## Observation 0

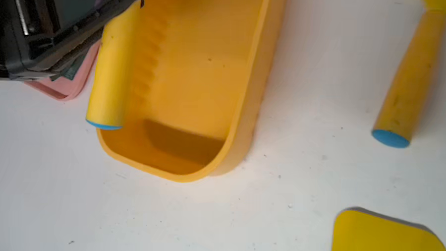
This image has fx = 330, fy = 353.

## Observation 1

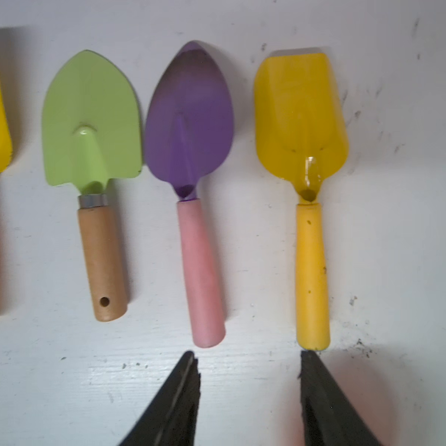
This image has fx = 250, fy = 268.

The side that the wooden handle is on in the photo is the left.
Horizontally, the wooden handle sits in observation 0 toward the right.
